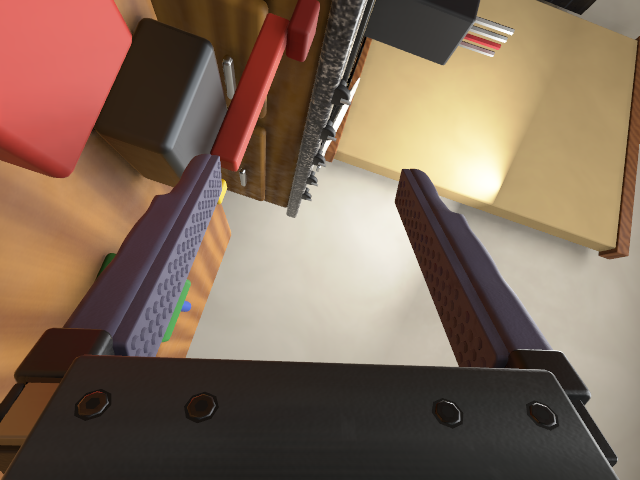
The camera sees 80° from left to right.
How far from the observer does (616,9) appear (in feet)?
6.595

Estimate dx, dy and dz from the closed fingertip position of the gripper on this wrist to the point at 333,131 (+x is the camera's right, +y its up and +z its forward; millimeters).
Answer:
(30, 186, 578)

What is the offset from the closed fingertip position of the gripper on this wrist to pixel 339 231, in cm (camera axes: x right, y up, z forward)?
(9.1, 1.1, 152.8)

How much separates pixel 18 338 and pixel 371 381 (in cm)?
22.9

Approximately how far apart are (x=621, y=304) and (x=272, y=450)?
2307 mm

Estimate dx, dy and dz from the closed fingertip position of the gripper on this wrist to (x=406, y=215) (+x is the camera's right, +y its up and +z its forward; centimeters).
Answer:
(3.8, -1.7, -1.5)

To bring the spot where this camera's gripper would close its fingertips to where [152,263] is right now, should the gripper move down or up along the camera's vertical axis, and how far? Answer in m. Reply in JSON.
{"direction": "down", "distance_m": 0.032}

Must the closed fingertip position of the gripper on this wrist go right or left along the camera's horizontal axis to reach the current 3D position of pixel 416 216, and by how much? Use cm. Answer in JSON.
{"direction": "right", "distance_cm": 3.9}

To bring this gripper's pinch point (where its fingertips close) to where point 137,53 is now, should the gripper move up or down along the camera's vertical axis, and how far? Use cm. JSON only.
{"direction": "up", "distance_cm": 7.9}

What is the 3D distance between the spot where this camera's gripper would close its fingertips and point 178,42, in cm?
12.8

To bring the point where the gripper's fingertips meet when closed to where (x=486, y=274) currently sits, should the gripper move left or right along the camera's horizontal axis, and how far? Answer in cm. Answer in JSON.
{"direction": "right", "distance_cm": 5.0}

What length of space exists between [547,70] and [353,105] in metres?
0.996

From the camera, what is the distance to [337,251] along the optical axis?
5.490 feet

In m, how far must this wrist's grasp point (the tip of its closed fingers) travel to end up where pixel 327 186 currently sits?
1.580

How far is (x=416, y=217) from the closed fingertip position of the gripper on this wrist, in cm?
5.1

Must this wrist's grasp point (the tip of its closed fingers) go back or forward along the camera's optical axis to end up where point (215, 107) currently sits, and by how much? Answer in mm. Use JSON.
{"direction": "forward", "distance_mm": 100}

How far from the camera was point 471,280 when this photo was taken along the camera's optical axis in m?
0.102

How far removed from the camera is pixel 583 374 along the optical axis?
1.721 meters

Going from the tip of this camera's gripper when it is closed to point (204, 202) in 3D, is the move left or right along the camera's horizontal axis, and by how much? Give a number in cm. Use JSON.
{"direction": "left", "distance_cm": 3.6}

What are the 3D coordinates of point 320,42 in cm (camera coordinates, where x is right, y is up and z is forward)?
(0.1, 28.7, 55.2)
